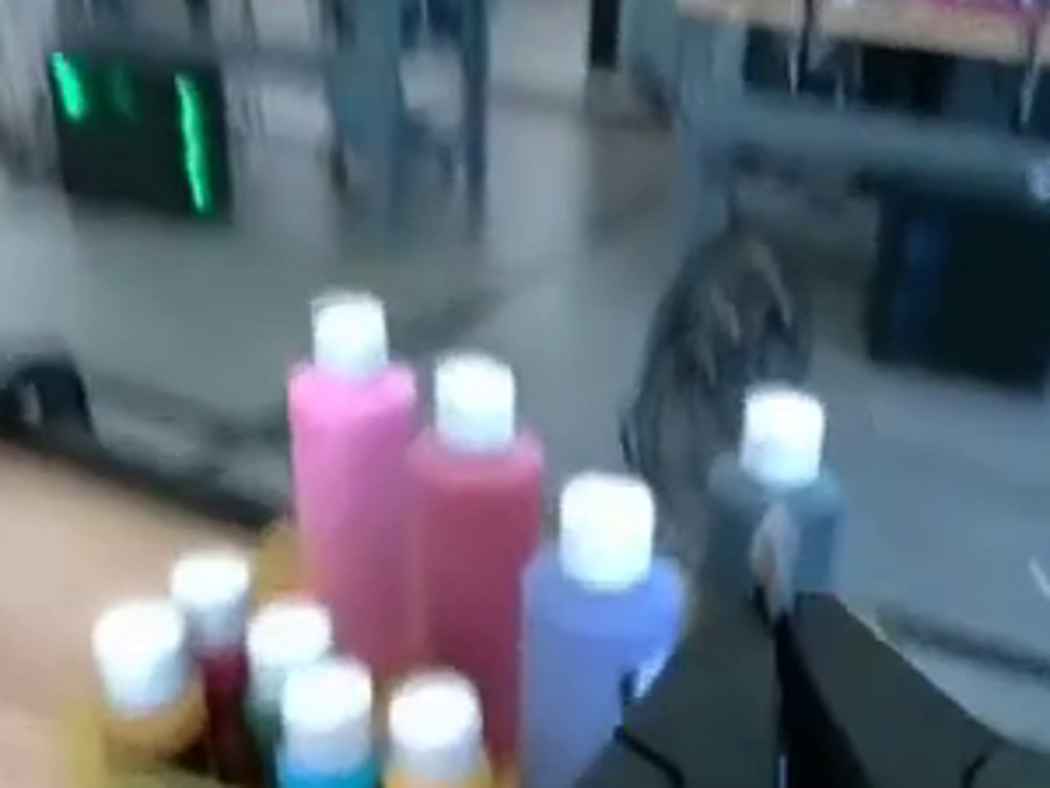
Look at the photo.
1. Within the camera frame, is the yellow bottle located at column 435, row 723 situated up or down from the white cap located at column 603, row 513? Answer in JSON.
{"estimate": "down"}
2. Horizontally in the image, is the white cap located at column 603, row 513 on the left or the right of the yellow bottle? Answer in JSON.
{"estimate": "right"}
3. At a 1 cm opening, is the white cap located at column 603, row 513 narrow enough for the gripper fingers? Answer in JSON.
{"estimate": false}
